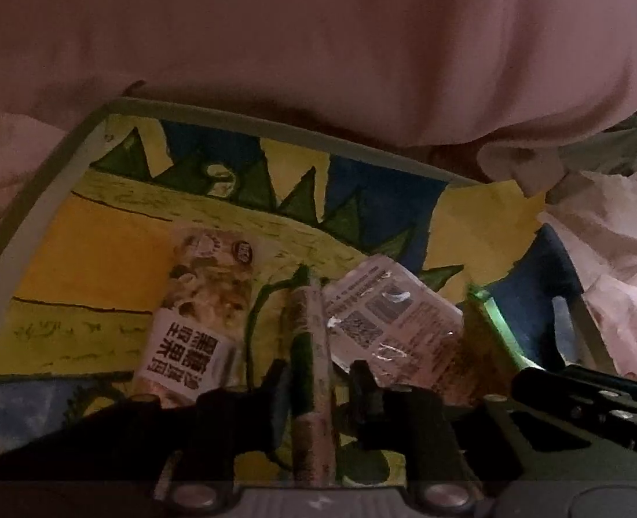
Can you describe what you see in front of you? I see a tray with a grey rim and a colourful painted pattern in yellow, orange, green and blue, with several packets lying in it. Pinkish fabric surrounds the tray, and the light is dim. My dark gripper jaws reach in from the bottom of the view.
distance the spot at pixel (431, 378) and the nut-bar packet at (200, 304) Roughly 4.9 in in a straight line.
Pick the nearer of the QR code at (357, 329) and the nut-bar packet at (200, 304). The nut-bar packet is nearer.
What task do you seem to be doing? Picking up packets from a tray
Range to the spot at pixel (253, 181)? Close to 11.9 in.
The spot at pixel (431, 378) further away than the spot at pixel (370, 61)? No
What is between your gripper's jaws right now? A narrow green and pinkish item, which looks like a packet seen edge-on, is between my jaws.
